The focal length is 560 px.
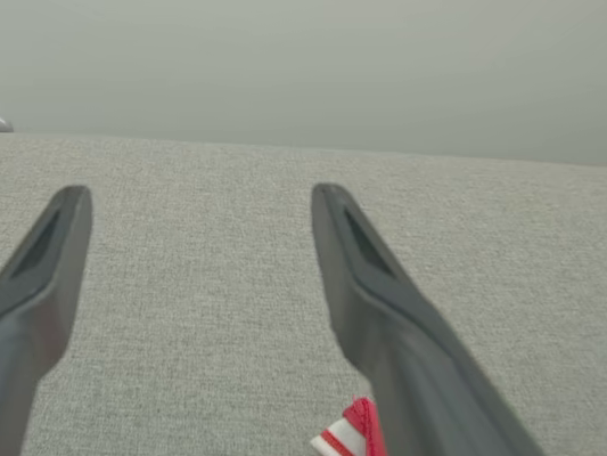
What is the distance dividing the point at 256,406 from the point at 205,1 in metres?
0.475

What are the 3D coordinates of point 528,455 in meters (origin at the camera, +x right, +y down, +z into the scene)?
(0.023, 0.024, 0.068)

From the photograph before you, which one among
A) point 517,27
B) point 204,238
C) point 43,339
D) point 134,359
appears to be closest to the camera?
point 43,339

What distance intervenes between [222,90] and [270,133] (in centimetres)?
8.3

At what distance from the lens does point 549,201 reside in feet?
1.411

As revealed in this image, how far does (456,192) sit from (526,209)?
4.5 centimetres

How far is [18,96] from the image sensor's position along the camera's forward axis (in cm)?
63.1

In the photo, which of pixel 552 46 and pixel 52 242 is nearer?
pixel 52 242

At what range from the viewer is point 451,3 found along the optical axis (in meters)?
0.621

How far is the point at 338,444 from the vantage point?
0.236m

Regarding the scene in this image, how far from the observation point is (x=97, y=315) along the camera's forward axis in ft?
0.880

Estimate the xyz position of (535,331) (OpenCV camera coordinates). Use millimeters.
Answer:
(112, 50, 313)

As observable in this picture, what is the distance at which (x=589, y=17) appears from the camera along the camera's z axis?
2.129 ft

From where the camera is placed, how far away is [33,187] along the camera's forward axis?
346mm

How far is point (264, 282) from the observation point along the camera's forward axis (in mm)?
306

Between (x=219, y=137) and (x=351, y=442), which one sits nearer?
(x=351, y=442)

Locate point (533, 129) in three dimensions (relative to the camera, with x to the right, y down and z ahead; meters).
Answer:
(0.271, -0.122, 0.731)

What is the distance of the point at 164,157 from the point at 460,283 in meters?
0.217

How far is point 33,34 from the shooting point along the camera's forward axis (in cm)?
58.4

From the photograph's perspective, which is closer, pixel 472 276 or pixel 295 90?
pixel 472 276

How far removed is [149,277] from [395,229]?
156 mm

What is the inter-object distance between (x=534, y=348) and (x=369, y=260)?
24.1cm

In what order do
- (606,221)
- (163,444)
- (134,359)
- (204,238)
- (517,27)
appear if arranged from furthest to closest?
(517,27)
(606,221)
(204,238)
(134,359)
(163,444)
